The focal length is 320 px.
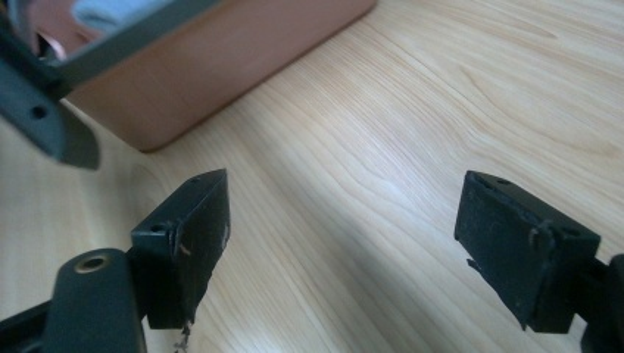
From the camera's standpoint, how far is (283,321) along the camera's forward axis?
0.157 metres

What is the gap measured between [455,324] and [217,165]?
170 millimetres

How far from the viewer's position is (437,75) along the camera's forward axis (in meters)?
0.216

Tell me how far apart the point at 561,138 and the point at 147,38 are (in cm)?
23.7

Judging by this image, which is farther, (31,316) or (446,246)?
(446,246)

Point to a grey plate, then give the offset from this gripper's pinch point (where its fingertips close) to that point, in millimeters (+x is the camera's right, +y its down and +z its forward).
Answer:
(44,111), offset (-71, -24, -38)

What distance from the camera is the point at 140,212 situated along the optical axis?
217 millimetres

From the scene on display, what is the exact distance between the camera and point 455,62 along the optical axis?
8.61 inches

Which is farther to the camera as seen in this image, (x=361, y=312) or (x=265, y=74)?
(x=265, y=74)

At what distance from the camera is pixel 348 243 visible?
170 mm

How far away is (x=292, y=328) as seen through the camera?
15.5 centimetres

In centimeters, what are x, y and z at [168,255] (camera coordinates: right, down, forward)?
(-2.9, 1.6, 6.5)

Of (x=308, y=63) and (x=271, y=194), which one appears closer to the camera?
(x=271, y=194)

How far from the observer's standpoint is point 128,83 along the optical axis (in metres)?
0.196

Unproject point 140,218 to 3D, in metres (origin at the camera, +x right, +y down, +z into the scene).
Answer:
(-0.115, 0.028, 0.214)

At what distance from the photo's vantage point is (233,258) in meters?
0.182

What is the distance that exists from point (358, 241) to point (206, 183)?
0.336 ft

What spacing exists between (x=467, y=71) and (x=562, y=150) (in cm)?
7.8
